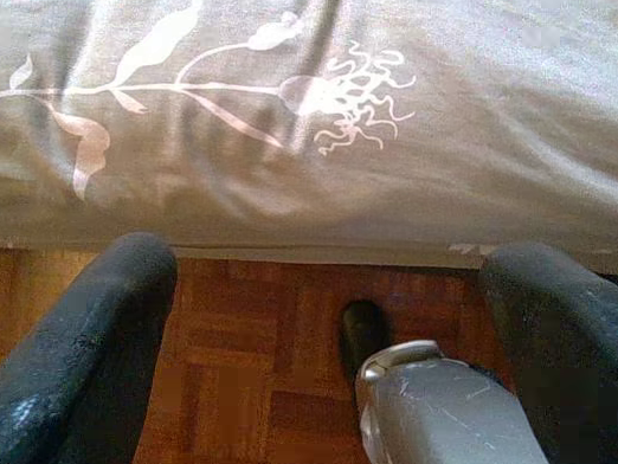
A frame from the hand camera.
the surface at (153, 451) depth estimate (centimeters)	69.7
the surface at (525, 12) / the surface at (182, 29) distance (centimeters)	17.4
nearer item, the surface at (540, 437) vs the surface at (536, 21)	surface at (540, 437)
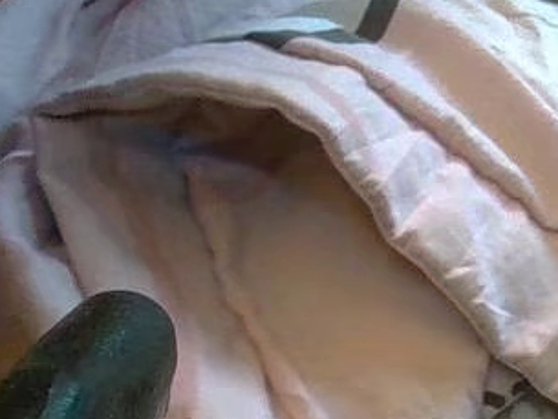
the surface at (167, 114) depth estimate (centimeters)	23.8
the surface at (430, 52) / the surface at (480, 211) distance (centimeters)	7.6
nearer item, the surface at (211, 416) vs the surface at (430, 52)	surface at (211, 416)
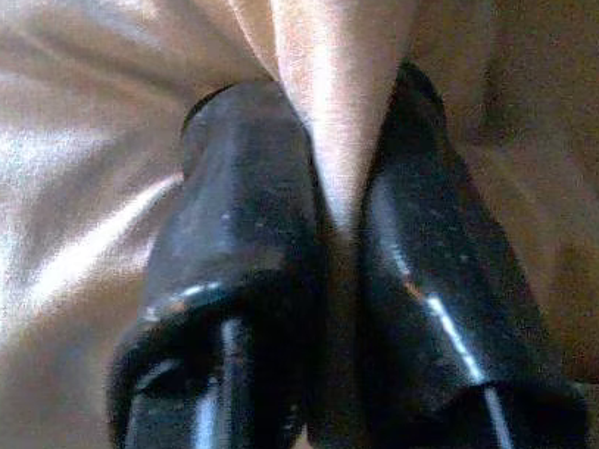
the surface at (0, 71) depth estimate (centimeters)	8.3
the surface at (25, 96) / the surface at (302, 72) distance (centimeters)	4.6
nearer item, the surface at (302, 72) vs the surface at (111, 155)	surface at (302, 72)
